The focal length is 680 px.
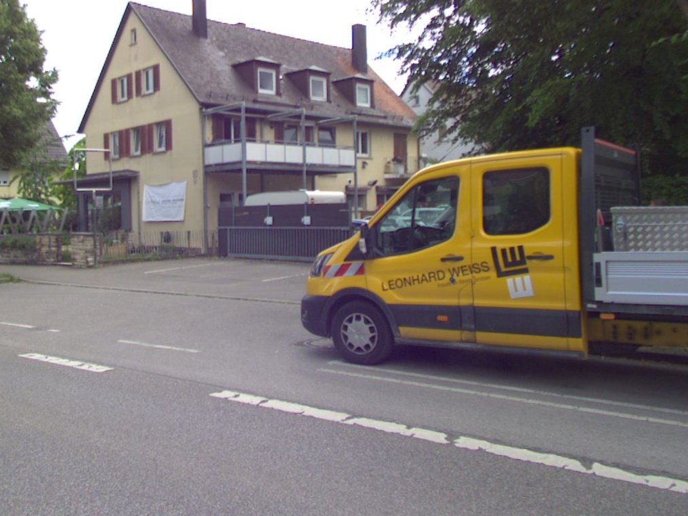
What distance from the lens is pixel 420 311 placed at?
23.5ft

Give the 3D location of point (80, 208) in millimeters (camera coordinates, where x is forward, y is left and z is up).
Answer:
(34582, 14115, 2512)

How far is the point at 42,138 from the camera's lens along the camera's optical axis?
1902 centimetres

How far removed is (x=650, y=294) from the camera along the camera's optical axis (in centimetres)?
599

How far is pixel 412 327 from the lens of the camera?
7.20 m

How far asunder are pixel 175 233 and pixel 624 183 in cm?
2381

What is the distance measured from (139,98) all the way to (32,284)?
14552mm

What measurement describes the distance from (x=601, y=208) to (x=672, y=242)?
563mm

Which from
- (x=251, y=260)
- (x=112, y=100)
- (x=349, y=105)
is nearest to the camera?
(x=251, y=260)

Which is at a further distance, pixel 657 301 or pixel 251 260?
pixel 251 260

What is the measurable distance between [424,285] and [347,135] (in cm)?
2871

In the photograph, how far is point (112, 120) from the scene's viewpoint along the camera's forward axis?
32337 millimetres

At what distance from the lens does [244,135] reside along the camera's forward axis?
29924mm

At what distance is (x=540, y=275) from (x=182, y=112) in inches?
964

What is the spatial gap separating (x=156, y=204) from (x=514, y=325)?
84.3 ft

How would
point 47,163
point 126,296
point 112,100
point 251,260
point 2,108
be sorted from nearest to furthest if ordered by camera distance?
point 126,296, point 2,108, point 251,260, point 112,100, point 47,163

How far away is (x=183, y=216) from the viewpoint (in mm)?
28688

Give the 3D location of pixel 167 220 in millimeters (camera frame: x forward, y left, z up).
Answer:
(29561, 7903, 1610)

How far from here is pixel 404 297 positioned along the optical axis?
7.23 m

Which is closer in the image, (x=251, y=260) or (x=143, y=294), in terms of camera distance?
(x=143, y=294)

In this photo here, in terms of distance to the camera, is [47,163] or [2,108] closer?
[2,108]

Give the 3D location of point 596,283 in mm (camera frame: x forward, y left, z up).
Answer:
(6542, -2175, -208)

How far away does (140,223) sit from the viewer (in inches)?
1224
